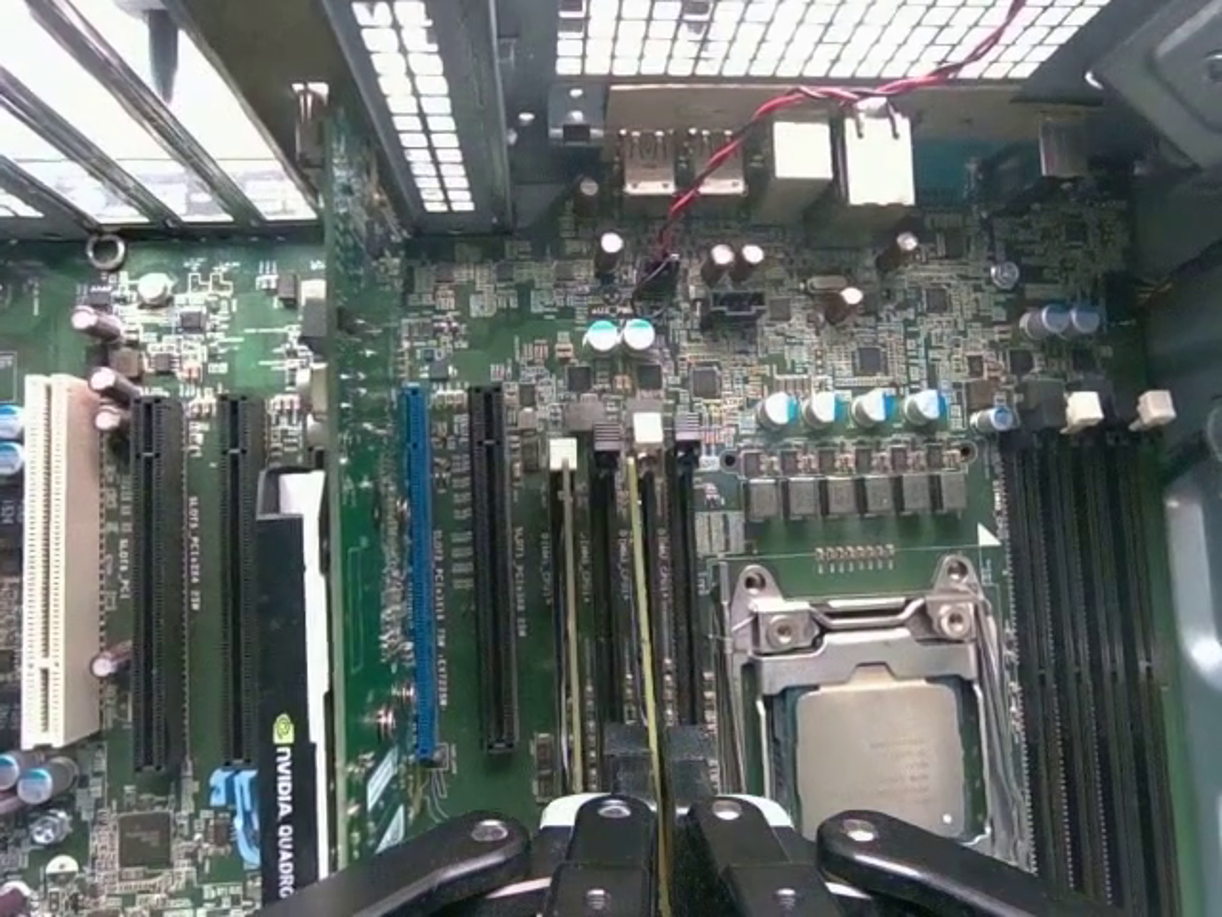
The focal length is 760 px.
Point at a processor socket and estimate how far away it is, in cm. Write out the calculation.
Position in the image: (879, 734)
Edge pixels: (729, 708), (1002, 704)
Size in the image = √((1002 - 729)² + (708 - 704)²) = 273 px
True size ≈ 7.4 cm
Depth = focal length × true size / size in the image = 760 × 7.4 / 273 = 20.6 cm
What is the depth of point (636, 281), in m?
0.202
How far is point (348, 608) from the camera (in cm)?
12.7
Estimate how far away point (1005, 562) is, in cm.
20.6
